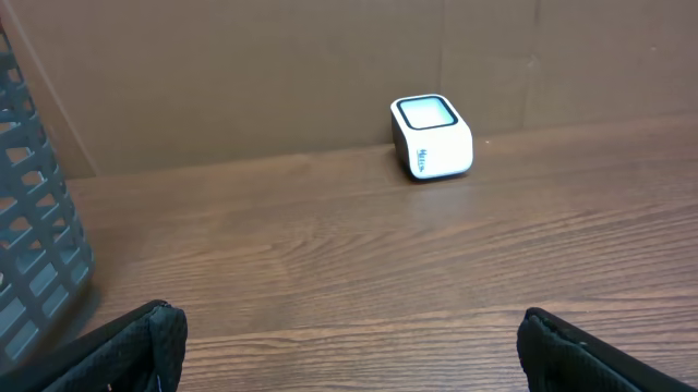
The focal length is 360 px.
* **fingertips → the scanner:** 404 millimeters
